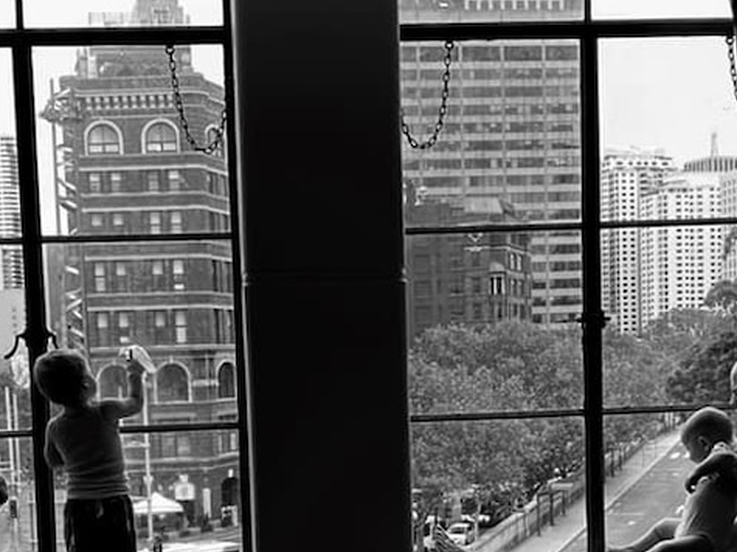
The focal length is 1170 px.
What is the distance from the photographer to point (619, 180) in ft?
13.8

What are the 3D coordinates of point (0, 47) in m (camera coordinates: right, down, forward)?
(-1.25, -0.78, 3.96)

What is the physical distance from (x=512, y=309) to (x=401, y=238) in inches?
22.3

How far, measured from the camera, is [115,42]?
4.02m

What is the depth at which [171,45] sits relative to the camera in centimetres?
404

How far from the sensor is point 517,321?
13.7 ft

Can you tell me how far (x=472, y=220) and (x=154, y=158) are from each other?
1.13m

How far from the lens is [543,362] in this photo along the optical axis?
417 centimetres

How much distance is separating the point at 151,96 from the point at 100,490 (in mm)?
1353

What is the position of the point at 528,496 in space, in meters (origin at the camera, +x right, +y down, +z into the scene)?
(0.56, 0.78, 4.15)

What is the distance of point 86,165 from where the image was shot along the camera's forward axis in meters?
4.01

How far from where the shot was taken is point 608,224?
13.7ft

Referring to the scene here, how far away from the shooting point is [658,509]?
4167mm

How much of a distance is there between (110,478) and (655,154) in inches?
86.6

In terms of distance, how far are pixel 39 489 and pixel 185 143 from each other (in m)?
1.29

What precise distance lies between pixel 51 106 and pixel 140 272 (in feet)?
2.11

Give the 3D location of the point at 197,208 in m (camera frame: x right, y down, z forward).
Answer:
(-0.59, -0.23, 4.05)

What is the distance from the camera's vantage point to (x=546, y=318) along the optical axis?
13.7ft
